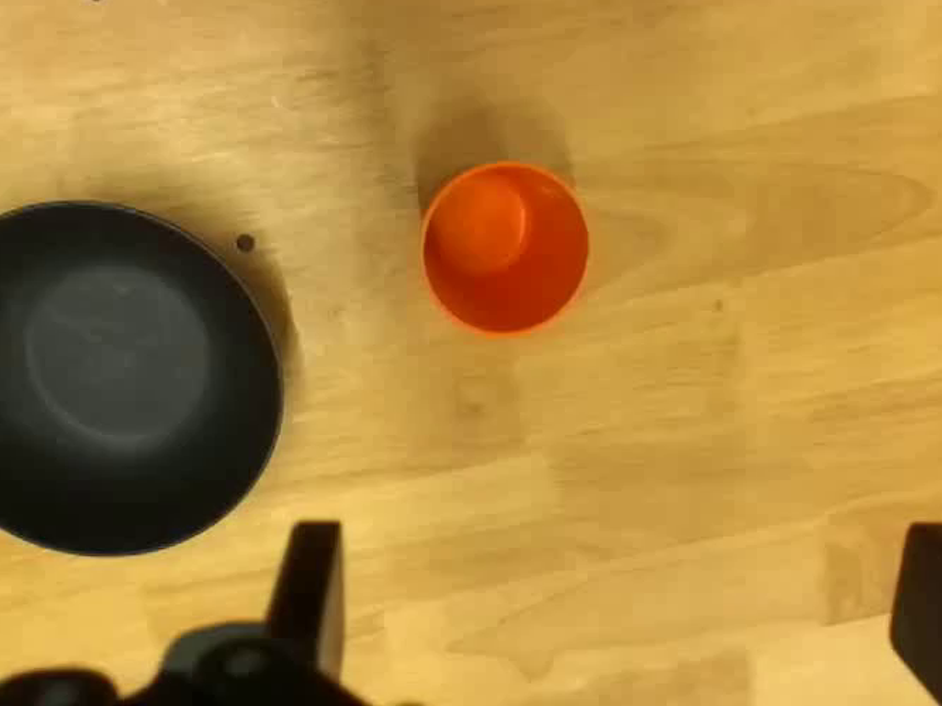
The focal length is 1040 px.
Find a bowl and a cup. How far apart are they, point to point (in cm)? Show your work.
Bowl: pixel (93, 377), depth ≈ 52.7 cm
Cup: pixel (504, 249), depth ≈ 51.9 cm
Difference in the image plane ≈ 21.8 cm
Depth difference = 52.7 - 51.9 = 0.8 cm
Distance = √(difference in the image plane² + depth difference²) = √(21.8² + 0.8²) = 21.8 cm
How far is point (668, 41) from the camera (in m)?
0.507
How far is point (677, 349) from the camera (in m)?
0.562
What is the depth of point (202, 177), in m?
0.510
